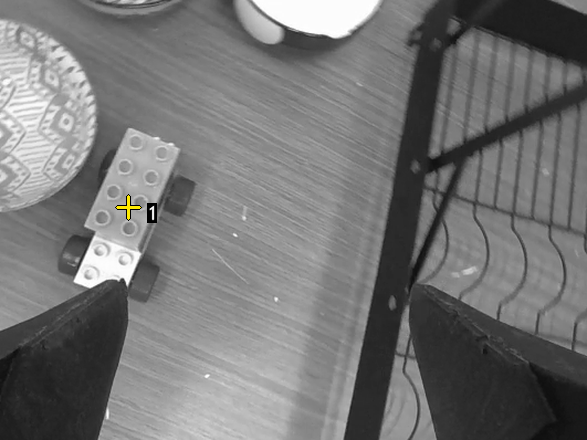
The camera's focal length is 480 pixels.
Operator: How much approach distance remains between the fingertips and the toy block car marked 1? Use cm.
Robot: roughly 10.6 cm
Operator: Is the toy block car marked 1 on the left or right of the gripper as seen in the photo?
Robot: left
